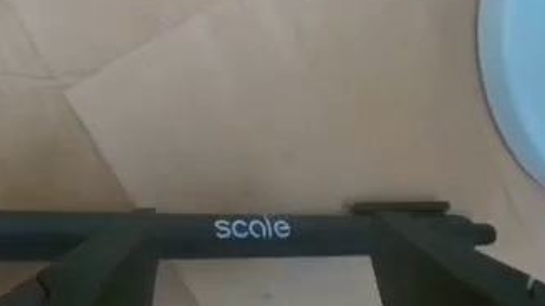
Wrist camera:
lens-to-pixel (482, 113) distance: 16.0 cm
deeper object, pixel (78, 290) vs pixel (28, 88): Pixel (28, 88)
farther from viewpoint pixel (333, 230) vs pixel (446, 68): Pixel (446, 68)
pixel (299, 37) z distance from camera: 13.4 cm
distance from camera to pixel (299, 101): 13.4 cm
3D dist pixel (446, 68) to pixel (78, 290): 12.0 cm
